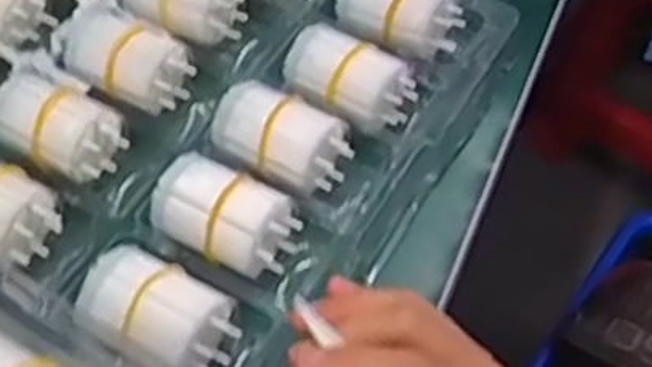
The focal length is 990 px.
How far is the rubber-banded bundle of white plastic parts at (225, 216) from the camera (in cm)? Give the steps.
Endpoints: (157, 180), (292, 251)
Real size ≈ 6.9 cm
Size in the image = √((292 - 157)² + (251 - 180)²) = 153 px
Depth = focal length × real size / size in the image = 990 × 6.9 / 153 = 44.6 cm
